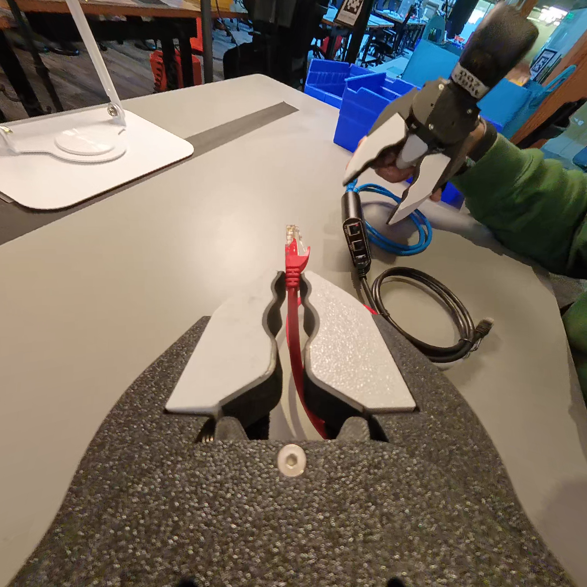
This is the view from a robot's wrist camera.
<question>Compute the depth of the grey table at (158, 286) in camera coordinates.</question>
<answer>Looks like 0.230 m.</answer>
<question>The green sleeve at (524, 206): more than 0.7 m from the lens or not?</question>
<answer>Nope.</answer>
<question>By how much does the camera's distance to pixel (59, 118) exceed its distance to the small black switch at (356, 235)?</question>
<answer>It's 0.080 m deeper.</answer>
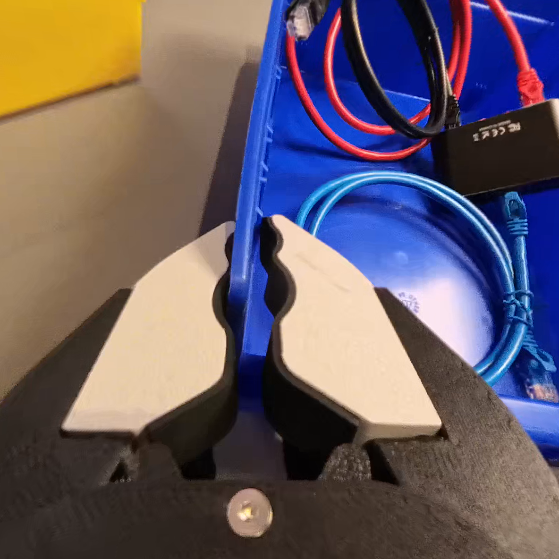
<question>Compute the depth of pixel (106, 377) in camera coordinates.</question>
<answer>Looks like 0.073 m.</answer>
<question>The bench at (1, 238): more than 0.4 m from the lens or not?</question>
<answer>Nope.</answer>
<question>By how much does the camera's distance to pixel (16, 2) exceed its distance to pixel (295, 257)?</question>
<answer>It's 0.072 m deeper.</answer>
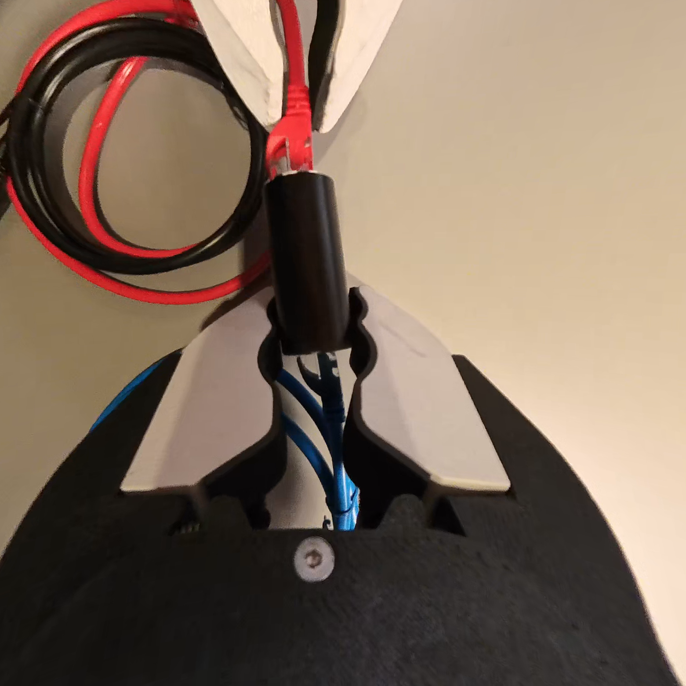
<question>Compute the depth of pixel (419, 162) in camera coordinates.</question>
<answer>Looks like 0.179 m.</answer>
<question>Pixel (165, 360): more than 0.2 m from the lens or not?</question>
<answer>Nope.</answer>
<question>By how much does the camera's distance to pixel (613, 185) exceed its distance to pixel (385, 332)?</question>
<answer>It's 0.086 m deeper.</answer>
